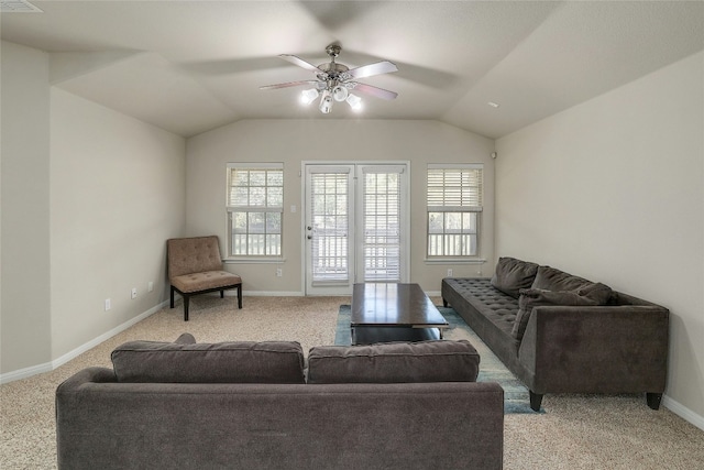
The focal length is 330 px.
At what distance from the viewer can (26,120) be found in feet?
8.56

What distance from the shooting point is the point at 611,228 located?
9.06ft

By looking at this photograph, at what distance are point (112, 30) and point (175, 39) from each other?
42 centimetres

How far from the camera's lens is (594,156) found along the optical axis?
296 cm

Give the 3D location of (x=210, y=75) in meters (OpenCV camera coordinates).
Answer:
(-1.43, -1.62, 3.31)

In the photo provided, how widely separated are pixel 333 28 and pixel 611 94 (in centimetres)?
237

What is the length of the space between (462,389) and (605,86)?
9.55 ft

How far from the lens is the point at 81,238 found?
3094 mm

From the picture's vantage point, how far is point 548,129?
3646 mm

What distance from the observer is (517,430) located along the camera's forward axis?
2031mm

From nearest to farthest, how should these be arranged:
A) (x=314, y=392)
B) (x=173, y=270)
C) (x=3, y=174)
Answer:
(x=314, y=392)
(x=3, y=174)
(x=173, y=270)

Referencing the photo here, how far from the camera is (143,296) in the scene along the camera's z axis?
161 inches

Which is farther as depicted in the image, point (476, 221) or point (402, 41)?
point (476, 221)

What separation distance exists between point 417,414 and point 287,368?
525mm

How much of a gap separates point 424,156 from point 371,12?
290 centimetres

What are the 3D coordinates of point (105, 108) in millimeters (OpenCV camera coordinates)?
(-2538, -1300, 3355)

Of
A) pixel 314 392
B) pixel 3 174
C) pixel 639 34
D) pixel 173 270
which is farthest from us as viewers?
pixel 173 270

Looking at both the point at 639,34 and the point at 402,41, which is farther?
the point at 402,41

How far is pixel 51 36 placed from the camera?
2.49 metres

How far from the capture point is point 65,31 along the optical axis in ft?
7.99

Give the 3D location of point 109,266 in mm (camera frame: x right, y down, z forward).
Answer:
(-2572, 338, 3463)

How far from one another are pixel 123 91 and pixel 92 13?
1.07 meters

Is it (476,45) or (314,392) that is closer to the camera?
(314,392)
